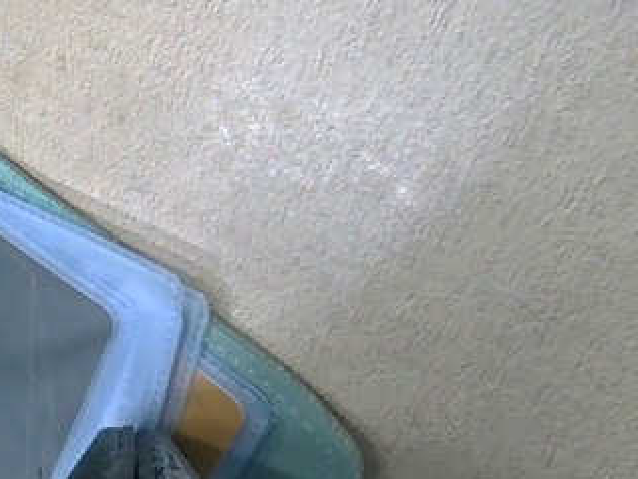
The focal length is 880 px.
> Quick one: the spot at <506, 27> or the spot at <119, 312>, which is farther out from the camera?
the spot at <119, 312>
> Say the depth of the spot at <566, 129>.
10.9 cm
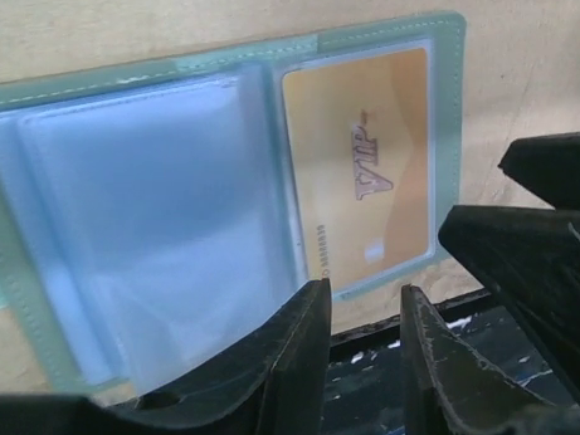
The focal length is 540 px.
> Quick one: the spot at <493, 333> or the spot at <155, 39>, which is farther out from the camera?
the spot at <493, 333>
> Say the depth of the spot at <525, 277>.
13.4 cm
